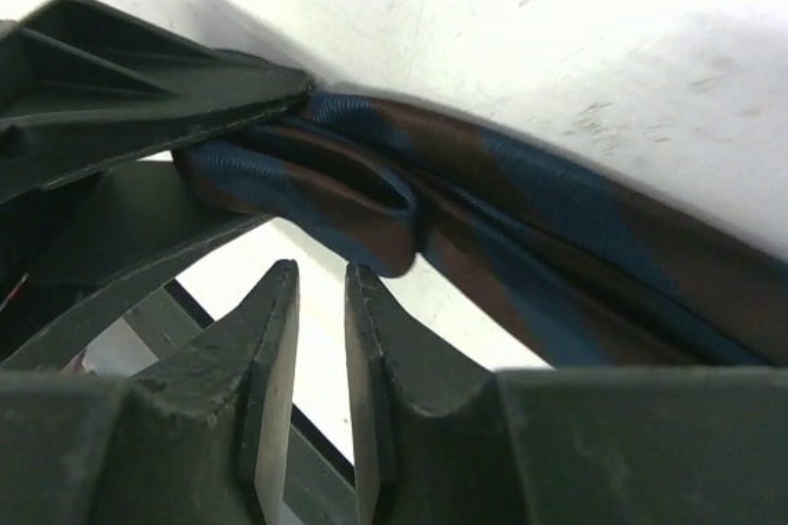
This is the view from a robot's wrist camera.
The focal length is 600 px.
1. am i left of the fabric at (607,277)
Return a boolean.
true
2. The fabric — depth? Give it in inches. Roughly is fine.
Somewhere near 5 in.
